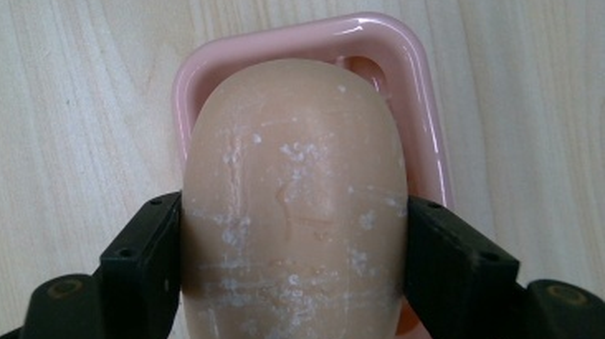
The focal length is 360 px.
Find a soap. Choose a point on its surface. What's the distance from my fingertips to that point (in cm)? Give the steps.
Where the fingertips would meet: pixel (282, 210), depth ≈ 11.2 cm
Soap: pixel (296, 215), depth ≈ 7.4 cm
Ahead = object depth - fingertip depth = 7.4 - 11.2 = -3.8 cm
Right of the fingertips ≈ 0.0 cm
Down from the fingertips ≈ -0.1 cm
Straight-line distance = √(ahead² + right² + down²) = √((-3.8)² + 0.0² + (-0.1)²) = 3.8 cm
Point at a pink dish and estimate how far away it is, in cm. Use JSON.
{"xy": [435, 131], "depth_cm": 11.8}
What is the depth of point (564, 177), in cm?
14.9
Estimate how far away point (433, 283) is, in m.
0.077
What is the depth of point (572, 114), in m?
0.148
